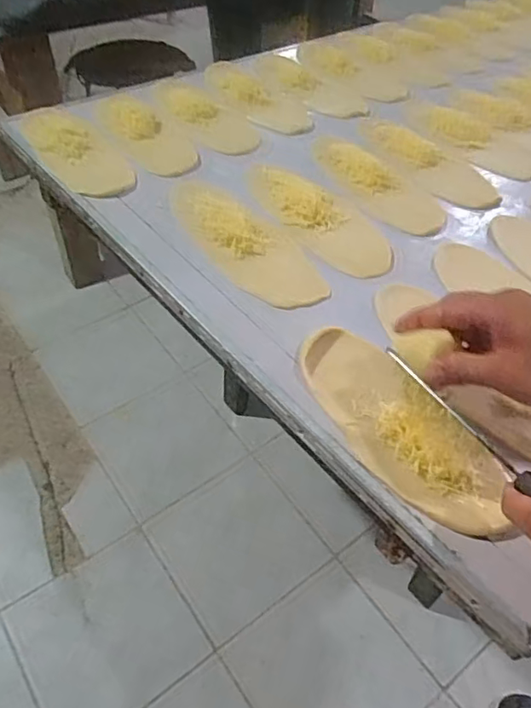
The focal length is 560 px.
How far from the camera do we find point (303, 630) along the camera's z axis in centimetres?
111.9

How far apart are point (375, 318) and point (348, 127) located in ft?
1.204

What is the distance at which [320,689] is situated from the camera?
1054 mm

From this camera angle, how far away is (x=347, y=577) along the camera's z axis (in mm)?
1182

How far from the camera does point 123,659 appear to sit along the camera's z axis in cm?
106.7

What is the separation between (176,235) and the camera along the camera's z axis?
585 mm

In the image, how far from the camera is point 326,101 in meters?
0.819

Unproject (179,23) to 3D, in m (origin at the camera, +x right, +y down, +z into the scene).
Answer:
(-0.243, -0.936, 1.554)

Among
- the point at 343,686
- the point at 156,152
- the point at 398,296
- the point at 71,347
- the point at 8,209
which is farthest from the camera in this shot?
the point at 8,209

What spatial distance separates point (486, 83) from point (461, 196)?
37.8cm

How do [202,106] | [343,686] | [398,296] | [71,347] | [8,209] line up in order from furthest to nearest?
[8,209]
[71,347]
[343,686]
[202,106]
[398,296]

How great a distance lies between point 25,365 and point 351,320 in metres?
1.220

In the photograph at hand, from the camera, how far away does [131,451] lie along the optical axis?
127.9cm

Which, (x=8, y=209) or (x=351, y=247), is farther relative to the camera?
(x=8, y=209)

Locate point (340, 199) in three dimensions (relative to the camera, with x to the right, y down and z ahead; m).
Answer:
(0.087, -0.180, 0.644)

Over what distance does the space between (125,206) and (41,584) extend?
0.867 metres

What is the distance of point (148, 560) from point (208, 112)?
0.904m

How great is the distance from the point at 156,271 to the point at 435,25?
2.770 ft

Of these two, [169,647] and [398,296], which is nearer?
[398,296]

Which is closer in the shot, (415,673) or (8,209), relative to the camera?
(415,673)

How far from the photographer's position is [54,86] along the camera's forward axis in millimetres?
1408

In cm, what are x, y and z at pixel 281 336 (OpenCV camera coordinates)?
(1.5, -1.6, 50.5)

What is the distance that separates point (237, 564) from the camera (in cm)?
120.8
